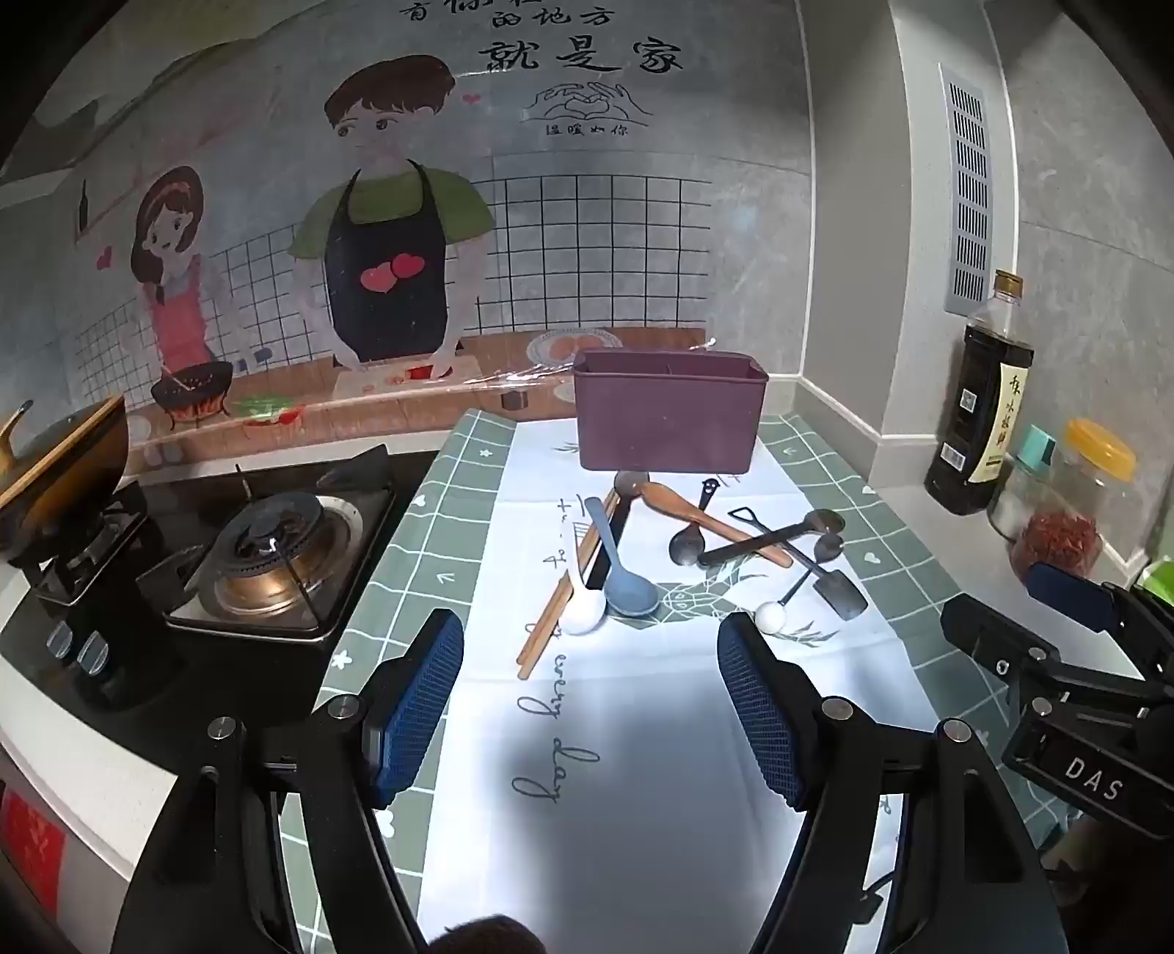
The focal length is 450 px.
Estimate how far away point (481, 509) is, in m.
0.40
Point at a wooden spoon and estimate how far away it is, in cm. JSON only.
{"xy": [658, 494], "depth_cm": 39.3}
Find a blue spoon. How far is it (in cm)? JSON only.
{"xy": [629, 594], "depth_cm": 30.4}
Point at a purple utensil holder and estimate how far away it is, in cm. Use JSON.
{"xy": [679, 412], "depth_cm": 41.7}
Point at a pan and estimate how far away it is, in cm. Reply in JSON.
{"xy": [213, 379], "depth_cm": 49.2}
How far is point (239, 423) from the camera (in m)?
0.53
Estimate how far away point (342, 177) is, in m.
0.38
